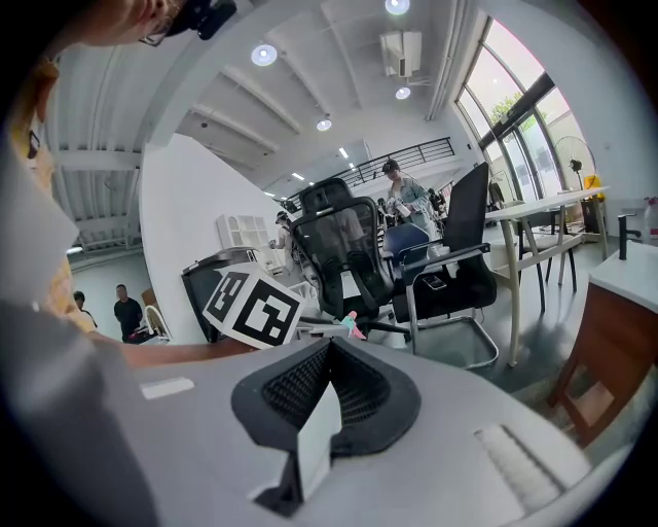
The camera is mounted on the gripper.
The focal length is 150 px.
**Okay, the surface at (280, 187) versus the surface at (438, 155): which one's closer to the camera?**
Looks like the surface at (438, 155).

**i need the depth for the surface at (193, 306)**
The depth is 106 centimetres.

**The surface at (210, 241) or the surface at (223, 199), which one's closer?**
the surface at (210, 241)

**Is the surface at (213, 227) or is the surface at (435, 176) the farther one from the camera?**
The more distant is the surface at (435, 176).

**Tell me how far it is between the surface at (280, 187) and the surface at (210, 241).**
Close to 531 centimetres.

